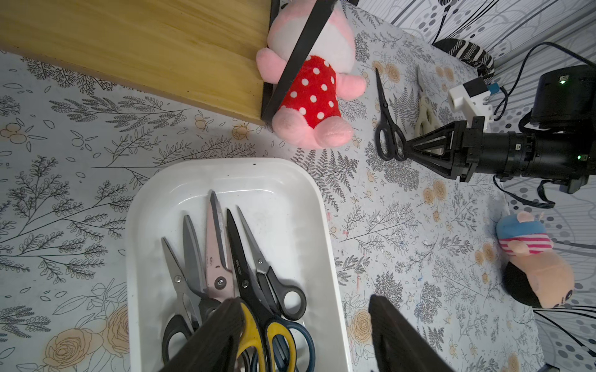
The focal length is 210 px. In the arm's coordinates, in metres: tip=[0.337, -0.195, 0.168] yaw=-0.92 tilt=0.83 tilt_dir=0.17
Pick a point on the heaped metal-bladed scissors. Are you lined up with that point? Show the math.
Heaped metal-bladed scissors: at (226, 267)
Going straight down, the gripper lands at: (240, 269)
Offset right in the picture ≈ -0.014 m
Offset up in the picture ≈ 0.002 m
Picture right, in the arm's axes = (cos(yaw), sin(yaw)) = (cos(-0.92), sin(-0.92)) = (0.606, -0.796)
Picture up, in the arm's axes = (-sin(yaw), cos(yaw)) = (0.796, 0.606)
Move = offset right · picture right + offset up · picture up = -0.014 · (0.606, -0.796) + 0.002 · (0.796, 0.606) = (-0.007, 0.012) m
Goal = tip + move = (0.337, -0.195) + (-0.007, 0.012) = (0.330, -0.183) m
Distance to move = √((-0.007)² + 0.012²) = 0.014 m
Lined up (within 0.02 m)? 0.014 < 0.02, so yes
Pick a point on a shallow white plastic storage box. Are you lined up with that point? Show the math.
Shallow white plastic storage box: at (322, 225)
Going straight down, the gripper lands at: (240, 269)
Offset right in the picture ≈ 0.072 m
Offset up in the picture ≈ 0.042 m
Picture right, in the arm's axes = (cos(yaw), sin(yaw)) = (cos(-0.92), sin(-0.92)) = (0.606, -0.796)
Picture up, in the arm's axes = (-sin(yaw), cos(yaw)) = (0.796, 0.606)
Move = offset right · picture right + offset up · picture up = 0.072 · (0.606, -0.796) + 0.042 · (0.796, 0.606) = (0.077, -0.032) m
Goal = tip + move = (0.337, -0.195) + (0.077, -0.032) = (0.414, -0.227) m
Distance to move = √(0.077² + (-0.032)²) = 0.083 m
Lined up (within 0.02 m)? 0.083 ≥ 0.02, so no
